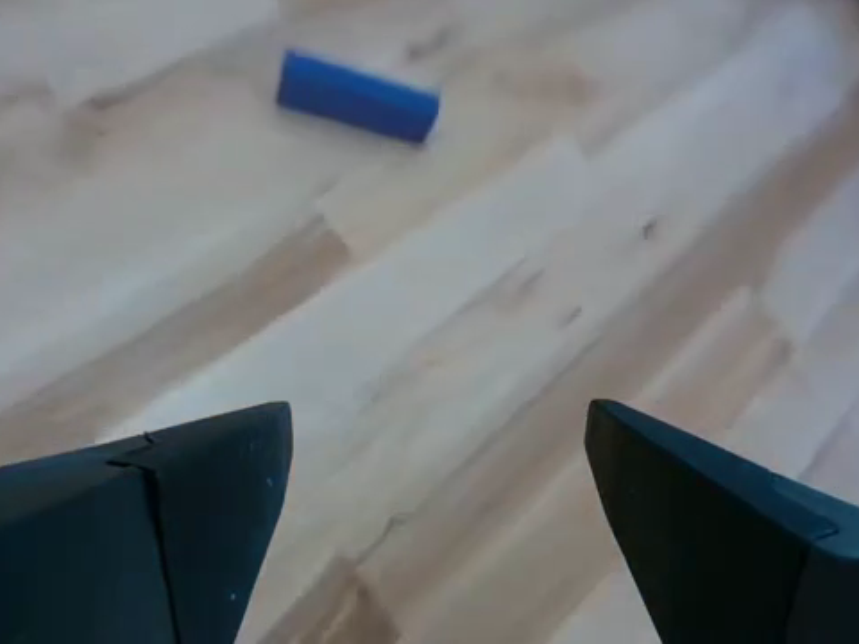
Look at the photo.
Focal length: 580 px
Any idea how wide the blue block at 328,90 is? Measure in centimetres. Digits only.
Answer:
2.4
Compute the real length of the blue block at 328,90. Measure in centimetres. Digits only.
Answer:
7.4
